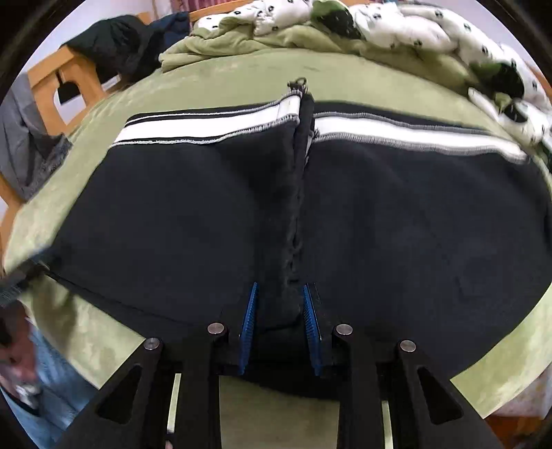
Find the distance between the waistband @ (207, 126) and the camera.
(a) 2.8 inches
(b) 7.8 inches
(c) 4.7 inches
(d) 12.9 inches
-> b
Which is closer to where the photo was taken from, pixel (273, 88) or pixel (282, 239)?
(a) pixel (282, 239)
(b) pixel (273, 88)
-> a
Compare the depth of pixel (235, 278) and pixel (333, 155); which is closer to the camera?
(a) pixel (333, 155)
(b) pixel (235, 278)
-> b
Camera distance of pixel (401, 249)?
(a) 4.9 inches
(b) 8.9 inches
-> a
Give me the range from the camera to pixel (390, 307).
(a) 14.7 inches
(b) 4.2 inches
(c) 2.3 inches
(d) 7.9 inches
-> b
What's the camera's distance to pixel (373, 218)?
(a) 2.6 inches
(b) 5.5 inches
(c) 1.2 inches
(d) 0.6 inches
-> b
